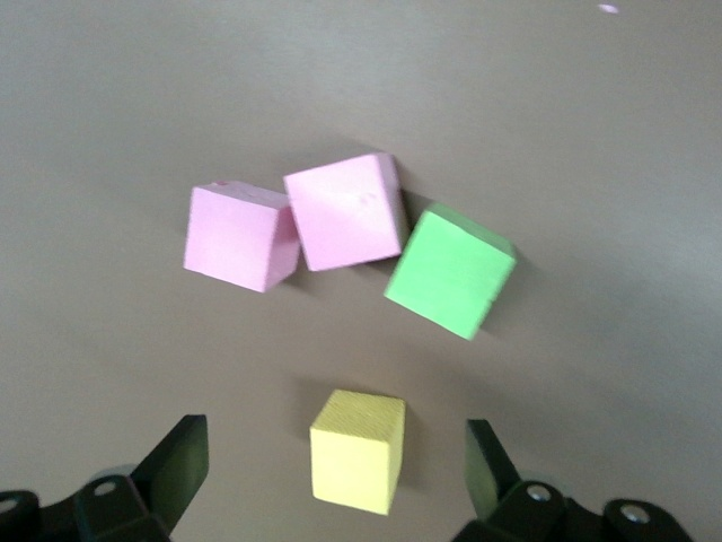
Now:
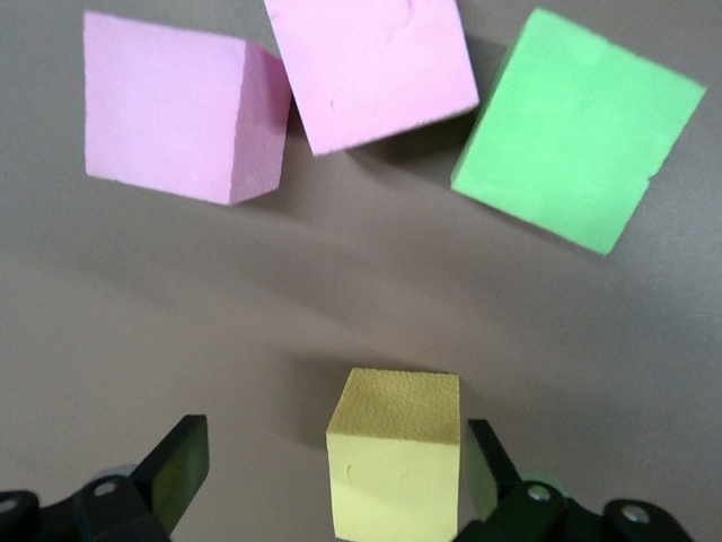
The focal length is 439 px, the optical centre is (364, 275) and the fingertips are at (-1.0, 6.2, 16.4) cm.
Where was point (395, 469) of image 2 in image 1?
[351, 455]
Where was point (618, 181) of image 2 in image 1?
[472, 300]
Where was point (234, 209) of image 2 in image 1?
[265, 293]
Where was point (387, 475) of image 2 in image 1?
[346, 459]
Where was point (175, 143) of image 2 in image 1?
[235, 257]
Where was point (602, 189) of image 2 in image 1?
[465, 304]
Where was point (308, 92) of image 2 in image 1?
[309, 239]
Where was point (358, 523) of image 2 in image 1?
[328, 490]
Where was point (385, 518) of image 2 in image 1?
[344, 488]
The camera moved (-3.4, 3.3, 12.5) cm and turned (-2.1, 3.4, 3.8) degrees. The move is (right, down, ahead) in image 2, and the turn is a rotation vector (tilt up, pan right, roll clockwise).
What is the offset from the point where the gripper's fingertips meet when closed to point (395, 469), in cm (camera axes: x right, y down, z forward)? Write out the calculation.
Match in image 1: (351, 455)
Lens distortion: small
Without the rotation = (351, 455) rotated by (2.1, -3.4, -3.8) degrees = (337, 438)
Disparity in x = 337 - 395 = -58 px
Pixels from centre = 337 - 364 = -27 px
Depth = (focal length · move right - pixels from centre · move ahead) / disparity = (439 · (-3.4) - (-27) · 12.5) / (-58) = (-1492.6 - (-337.5)) / (-58) = -1155.1 / (-58) = 19.9 cm
Right of the camera = (x - centre x) · depth / focal length = (395 - 364) · 19.9 / 439 = 1.4 cm
Down from the camera = (y - centre y) · depth / focal length = (469 - 275) · 19.9 / 439 = 8.8 cm
Offset = (right, down, depth) - fingertips = (1.4, 8.8, 19.9) - (-1.0, 6.2, 16.4) = (2.4, 2.6, 3.5) cm
Is that point where the fingertips would close? no
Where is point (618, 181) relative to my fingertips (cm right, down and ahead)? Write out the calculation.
Match in image 1: (472, 300)
Lens distortion: small
Without the rotation = (472, 300) rotated by (2.1, -3.4, -3.8) degrees = (446, 277)
Disparity in x = 446 - 618 = -172 px
Pixels from centre = 446 - 364 = 82 px
Depth = (focal length · move right - pixels from centre · move ahead) / disparity = (439 · (-3.4) - 82 · 12.5) / (-172) = (-1492.6 - 1025) / (-172) = -2517.6 / (-172) = 14.6 cm
Right of the camera ≈ 8.6 cm
Down from the camera ≈ -3.2 cm
Offset = (right, down, depth) - fingertips = (8.6, -3.2, 14.6) - (-1.0, 6.2, 16.4) = (9.6, -9.4, -1.8) cm
Is that point where the fingertips would close? no
